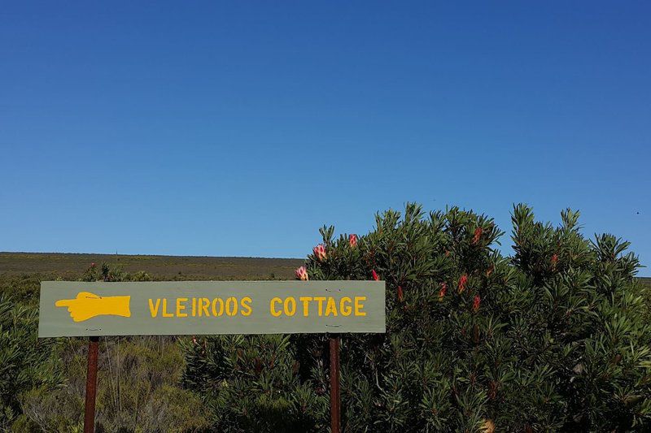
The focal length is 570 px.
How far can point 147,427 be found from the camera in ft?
22.6

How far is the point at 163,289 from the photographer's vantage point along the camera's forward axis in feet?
15.3

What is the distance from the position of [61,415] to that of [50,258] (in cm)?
7810

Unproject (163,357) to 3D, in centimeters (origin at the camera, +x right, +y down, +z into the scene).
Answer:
(-314, 274, 1095)

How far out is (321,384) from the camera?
571 cm

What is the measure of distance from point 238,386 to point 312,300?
5.52ft

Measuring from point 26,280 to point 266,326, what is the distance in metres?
33.7

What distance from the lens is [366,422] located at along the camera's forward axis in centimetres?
531

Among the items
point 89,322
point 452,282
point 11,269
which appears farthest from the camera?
point 11,269

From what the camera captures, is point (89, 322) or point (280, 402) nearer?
point (89, 322)

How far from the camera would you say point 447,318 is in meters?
5.56

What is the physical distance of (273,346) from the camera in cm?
580

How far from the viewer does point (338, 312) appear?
4.67 metres

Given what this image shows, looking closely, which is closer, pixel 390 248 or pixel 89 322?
pixel 89 322

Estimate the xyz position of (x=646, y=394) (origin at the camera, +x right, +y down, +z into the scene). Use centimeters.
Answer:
(286, 159, 504)

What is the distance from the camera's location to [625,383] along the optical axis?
16.6ft

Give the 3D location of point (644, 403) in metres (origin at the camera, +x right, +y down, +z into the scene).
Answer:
(2.76, 1.62, 4.89)

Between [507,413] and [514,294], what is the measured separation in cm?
111

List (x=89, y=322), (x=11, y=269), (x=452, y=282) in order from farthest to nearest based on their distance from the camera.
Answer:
(x=11, y=269)
(x=452, y=282)
(x=89, y=322)

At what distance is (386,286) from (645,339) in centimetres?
250

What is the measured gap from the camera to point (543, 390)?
520cm

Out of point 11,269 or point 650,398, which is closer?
point 650,398

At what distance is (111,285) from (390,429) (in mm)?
2758
